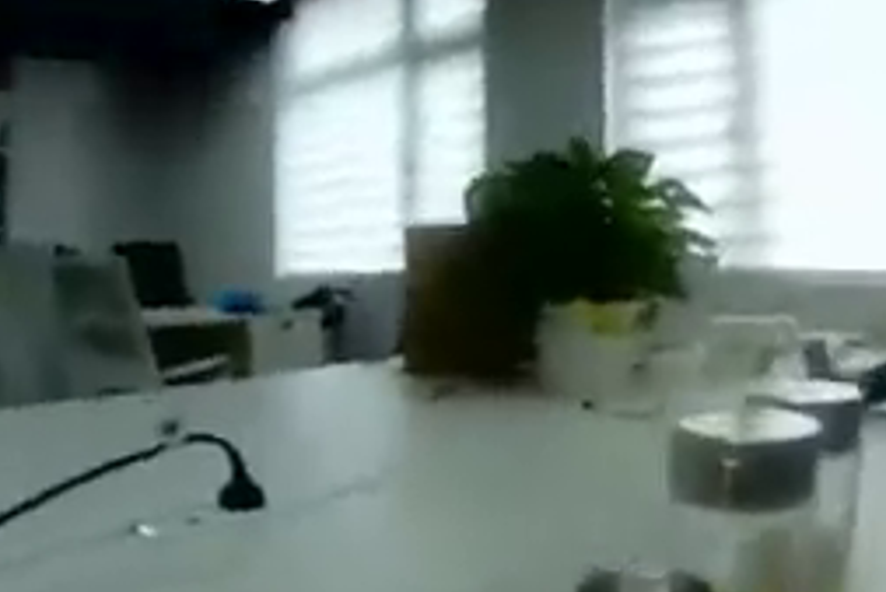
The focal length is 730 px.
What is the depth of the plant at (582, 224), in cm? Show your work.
True size ~ 34.8 cm
Endpoints: (478, 239), (700, 208)
Size in the image = sqrt((700 - 478)**2 + (239 - 208)**2) = 224 px
Distance = focal length * true size / size in the image = 730 * 34.8 / 224 = 113.4 cm
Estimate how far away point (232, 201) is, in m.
4.64
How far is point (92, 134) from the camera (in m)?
4.54
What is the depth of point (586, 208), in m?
1.05
